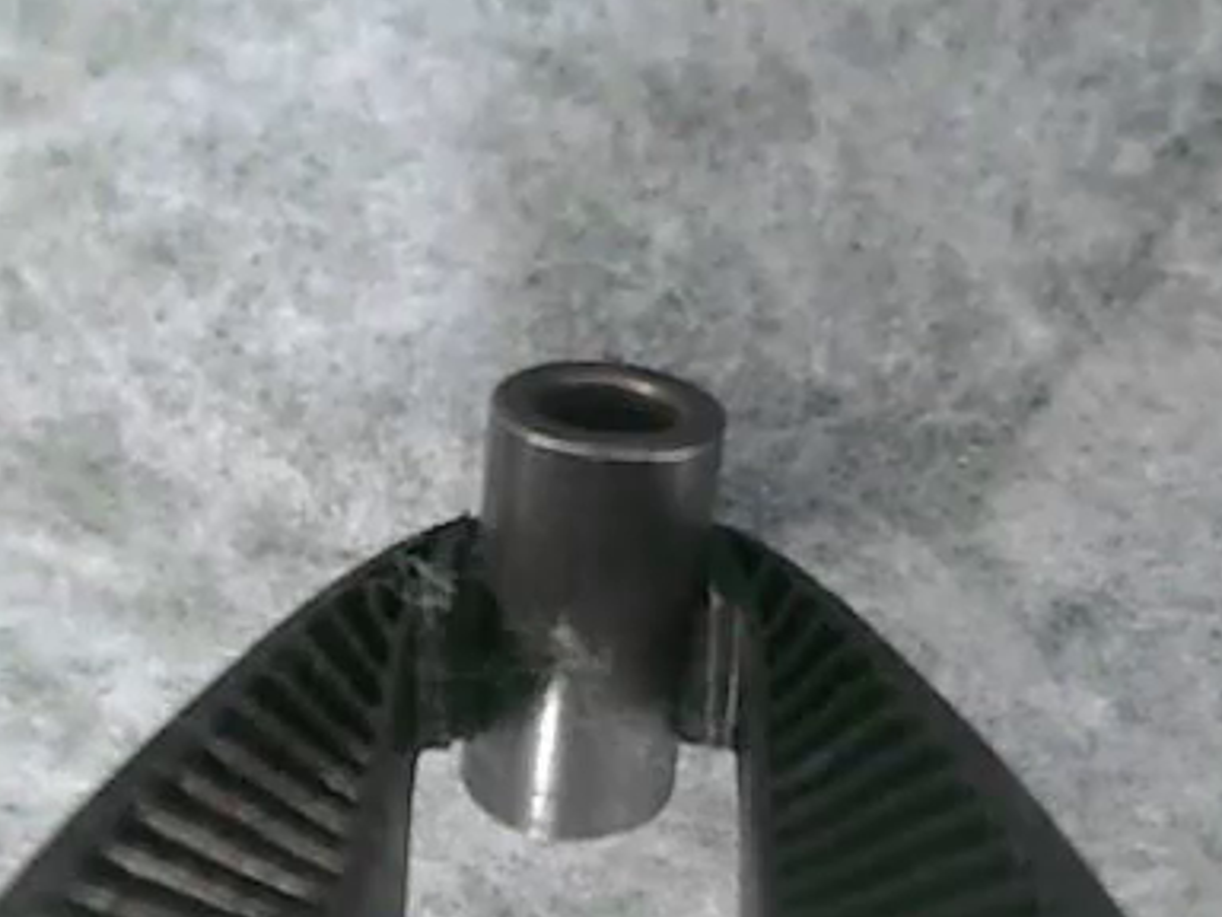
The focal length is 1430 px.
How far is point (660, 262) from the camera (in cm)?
12.1
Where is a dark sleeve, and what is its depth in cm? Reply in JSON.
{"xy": [593, 546], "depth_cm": 10.8}
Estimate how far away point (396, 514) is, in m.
0.132
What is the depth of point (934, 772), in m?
0.097
